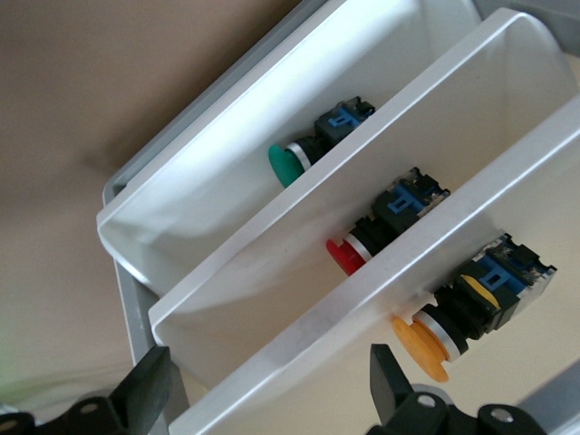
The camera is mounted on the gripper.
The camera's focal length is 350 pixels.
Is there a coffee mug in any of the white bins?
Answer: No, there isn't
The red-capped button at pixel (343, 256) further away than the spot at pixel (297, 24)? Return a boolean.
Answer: false
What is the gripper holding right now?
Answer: Nothing
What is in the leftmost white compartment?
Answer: A green push button switch
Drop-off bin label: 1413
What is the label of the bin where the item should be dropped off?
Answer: 1413
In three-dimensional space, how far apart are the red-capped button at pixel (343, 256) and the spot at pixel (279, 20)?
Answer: approximately 19.4cm
